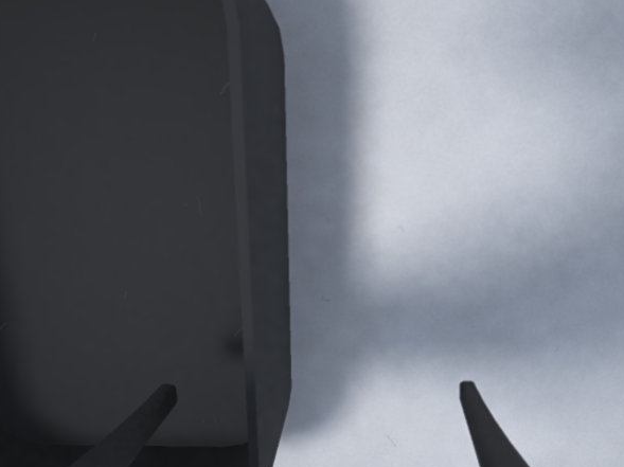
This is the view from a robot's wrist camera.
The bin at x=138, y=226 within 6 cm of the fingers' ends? No.
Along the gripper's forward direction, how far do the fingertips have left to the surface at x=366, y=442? 3.0 cm.
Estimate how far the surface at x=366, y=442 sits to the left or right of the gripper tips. Right 1.3 cm.
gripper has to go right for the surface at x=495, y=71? Yes.
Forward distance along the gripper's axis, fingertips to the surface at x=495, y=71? 2.8 cm.
